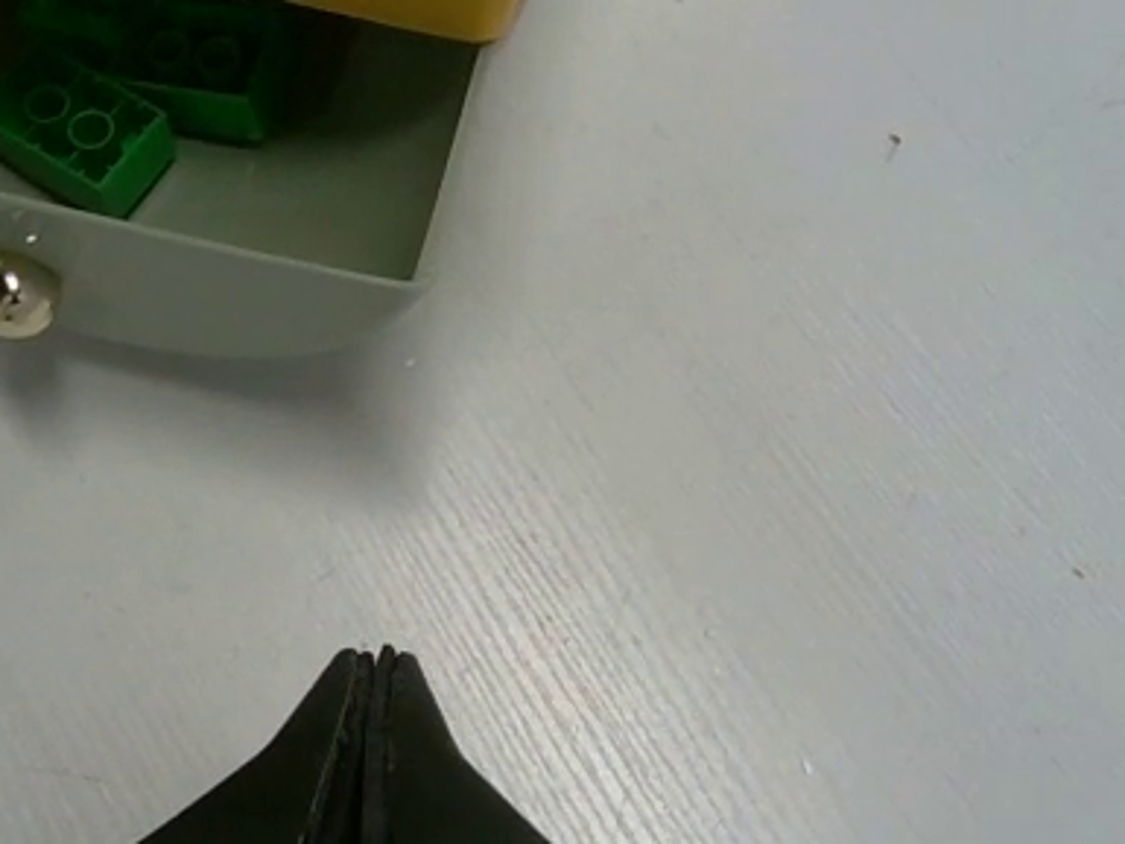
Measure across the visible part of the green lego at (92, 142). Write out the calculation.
True size ≈ 5.6 cm
Opposite edges: (4, 83), (154, 183)
Size in the image = √((154 − 4)² + (183 − 83)²) = 180 px
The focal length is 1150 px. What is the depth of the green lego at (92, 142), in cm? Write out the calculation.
Depth = focal length × true size ÷ size in the image = 1150 × 5.6 ÷ 180 = 35.8 cm
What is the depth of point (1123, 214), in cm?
37.0
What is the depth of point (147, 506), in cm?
34.4
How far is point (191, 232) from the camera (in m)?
0.344
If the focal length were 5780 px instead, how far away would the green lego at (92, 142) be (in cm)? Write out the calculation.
Depth = focal length × true size ÷ size in the image = 5780 × 5.6 ÷ 180 = 179.8 cm
